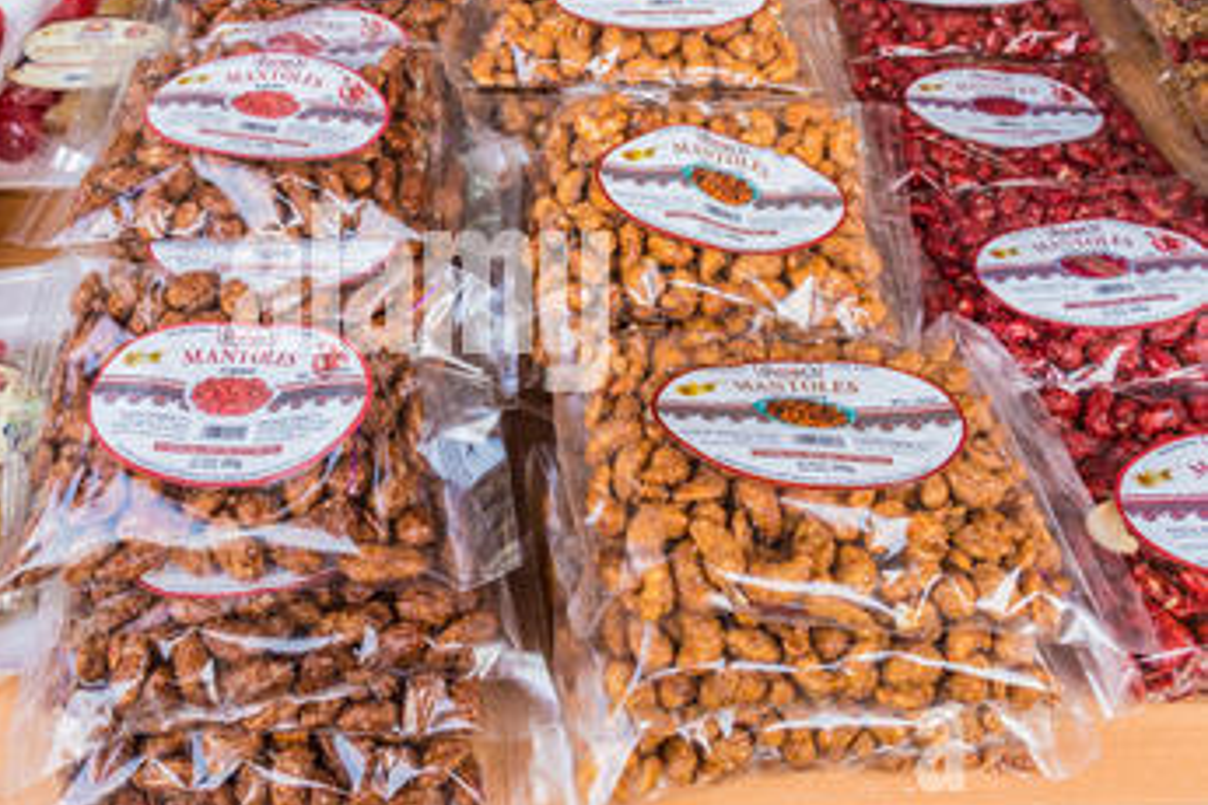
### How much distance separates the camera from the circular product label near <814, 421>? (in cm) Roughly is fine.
46 centimetres.

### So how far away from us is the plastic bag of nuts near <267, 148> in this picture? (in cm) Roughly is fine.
51 centimetres.

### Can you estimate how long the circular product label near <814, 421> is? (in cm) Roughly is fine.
11 centimetres.

